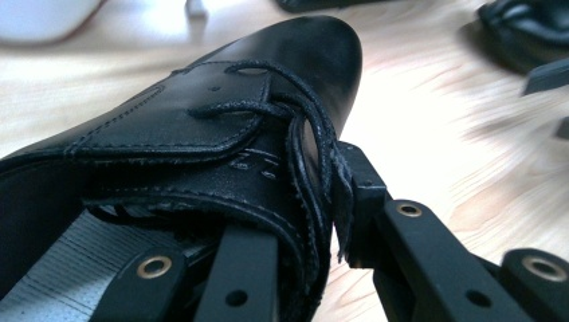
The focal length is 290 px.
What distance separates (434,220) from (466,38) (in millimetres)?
365

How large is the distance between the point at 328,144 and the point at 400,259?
0.126 ft

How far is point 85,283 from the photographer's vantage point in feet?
0.461

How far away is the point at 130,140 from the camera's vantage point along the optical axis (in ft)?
0.235

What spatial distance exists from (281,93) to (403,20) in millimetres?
292

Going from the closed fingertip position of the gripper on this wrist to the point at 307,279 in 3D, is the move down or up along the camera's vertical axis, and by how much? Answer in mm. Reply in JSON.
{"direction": "down", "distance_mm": 29}

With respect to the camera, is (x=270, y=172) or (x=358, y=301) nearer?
(x=270, y=172)

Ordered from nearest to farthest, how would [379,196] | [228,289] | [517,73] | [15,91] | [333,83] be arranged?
[228,289] → [379,196] → [333,83] → [15,91] → [517,73]

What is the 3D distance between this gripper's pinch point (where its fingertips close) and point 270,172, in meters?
0.036

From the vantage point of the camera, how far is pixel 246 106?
0.085m

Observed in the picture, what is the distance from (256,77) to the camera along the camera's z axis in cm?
10.5

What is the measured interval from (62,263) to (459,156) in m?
0.296

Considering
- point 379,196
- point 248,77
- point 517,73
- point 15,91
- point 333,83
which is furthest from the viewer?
point 517,73

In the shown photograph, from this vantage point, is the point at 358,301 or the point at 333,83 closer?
the point at 333,83

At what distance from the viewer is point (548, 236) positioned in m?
0.250

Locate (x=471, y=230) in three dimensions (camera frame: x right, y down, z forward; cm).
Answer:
(14.8, 5.5, 22.9)

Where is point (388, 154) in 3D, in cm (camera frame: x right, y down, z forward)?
(8.4, -0.5, 23.5)

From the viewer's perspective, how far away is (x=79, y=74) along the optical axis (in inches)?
7.37

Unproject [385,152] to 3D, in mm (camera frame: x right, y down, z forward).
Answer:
(82, -7, 236)

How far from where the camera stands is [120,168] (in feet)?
0.252

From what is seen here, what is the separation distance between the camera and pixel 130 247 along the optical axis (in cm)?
14.8

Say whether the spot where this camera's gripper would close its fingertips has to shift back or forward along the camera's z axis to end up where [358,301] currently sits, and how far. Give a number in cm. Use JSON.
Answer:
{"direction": "forward", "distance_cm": 6.9}

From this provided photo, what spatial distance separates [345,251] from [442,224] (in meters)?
0.026

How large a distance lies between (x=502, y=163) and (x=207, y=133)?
29.9 cm

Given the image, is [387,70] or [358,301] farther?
[387,70]

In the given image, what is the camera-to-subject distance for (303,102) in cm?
9.2

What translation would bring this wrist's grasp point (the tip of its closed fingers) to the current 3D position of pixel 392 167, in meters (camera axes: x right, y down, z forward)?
(0.076, 0.003, 0.120)
